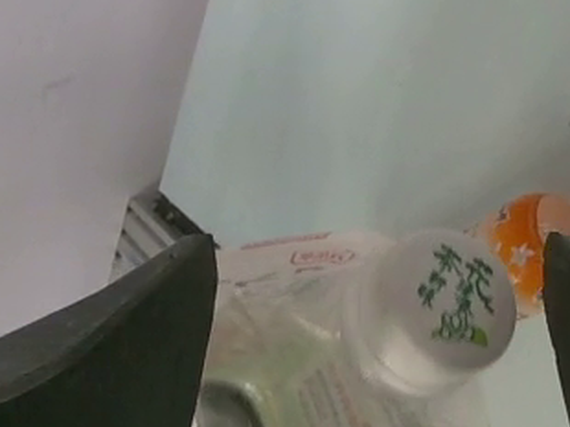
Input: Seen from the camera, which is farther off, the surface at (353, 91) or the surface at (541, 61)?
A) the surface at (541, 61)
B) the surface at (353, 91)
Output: B
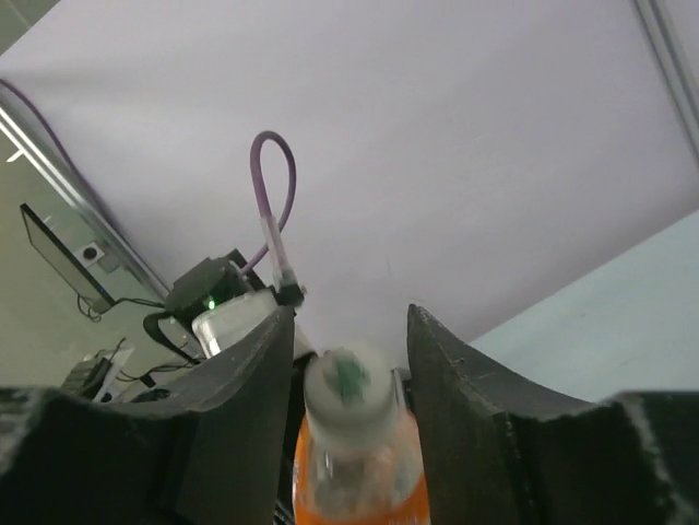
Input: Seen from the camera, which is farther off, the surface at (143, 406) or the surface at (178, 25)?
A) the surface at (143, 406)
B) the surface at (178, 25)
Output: B
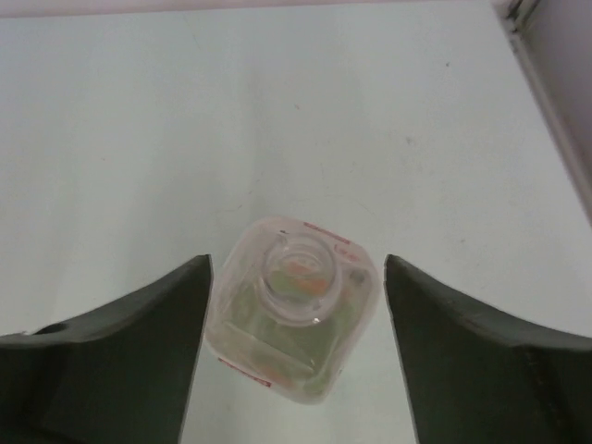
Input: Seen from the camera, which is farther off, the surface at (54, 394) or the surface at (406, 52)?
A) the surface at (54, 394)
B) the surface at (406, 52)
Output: B
